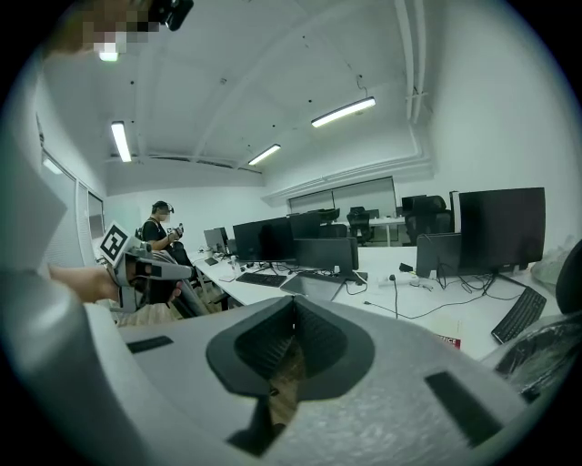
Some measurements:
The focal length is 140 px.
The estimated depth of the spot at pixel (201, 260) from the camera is 6.5 ft.
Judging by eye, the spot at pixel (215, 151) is 11.7 ft from the camera.
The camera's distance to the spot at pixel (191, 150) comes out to 10.3 ft.
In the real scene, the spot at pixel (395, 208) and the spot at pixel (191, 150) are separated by 19.3 ft, point to point.
